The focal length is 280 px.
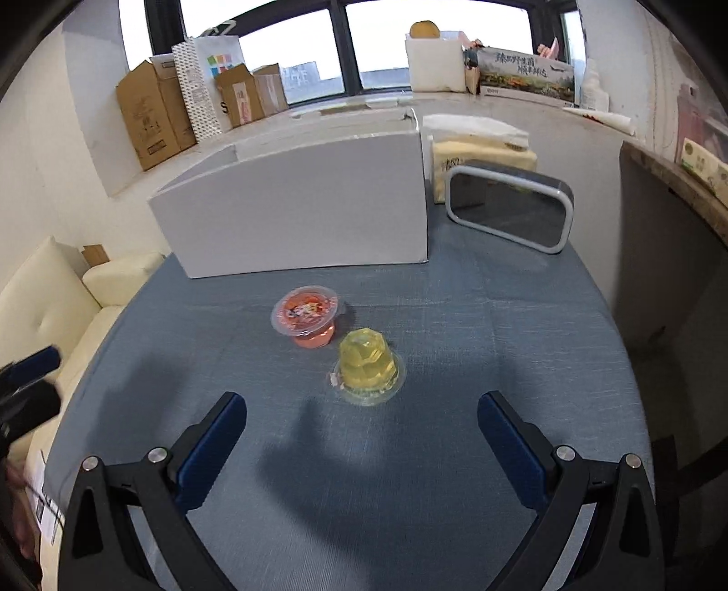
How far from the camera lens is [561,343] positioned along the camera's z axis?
6.48 inches

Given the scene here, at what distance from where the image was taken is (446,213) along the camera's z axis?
0.31m

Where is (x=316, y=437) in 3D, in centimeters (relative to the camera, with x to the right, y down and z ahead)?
(-2.5, 7.3, 15.4)

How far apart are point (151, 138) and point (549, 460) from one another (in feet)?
3.64

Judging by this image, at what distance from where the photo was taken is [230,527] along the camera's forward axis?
11.6 centimetres

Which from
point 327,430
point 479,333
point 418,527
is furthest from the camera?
point 479,333

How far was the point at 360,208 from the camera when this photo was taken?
0.21 metres

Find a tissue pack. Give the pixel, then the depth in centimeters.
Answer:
(477, 150), 26.2 centimeters

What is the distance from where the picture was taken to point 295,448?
15.1 centimetres

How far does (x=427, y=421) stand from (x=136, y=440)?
0.749ft

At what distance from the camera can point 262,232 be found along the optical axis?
24.4cm

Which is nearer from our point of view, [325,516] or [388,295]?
[325,516]

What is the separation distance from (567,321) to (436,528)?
0.580 feet

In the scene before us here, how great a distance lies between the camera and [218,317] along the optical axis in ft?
0.80

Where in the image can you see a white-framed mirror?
[509, 211]

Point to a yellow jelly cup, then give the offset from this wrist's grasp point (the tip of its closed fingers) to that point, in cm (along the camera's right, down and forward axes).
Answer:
(368, 372), offset (0.4, -0.3, 2.9)

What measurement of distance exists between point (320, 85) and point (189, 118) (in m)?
0.48

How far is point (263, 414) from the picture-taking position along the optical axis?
6.65 inches

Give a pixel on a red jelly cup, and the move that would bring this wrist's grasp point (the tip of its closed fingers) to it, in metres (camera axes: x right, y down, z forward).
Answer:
(305,316), offset (-0.036, -0.035, 0.054)

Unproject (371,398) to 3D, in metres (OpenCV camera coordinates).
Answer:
(0.008, 0.052, 0.167)

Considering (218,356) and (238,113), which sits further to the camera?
(238,113)
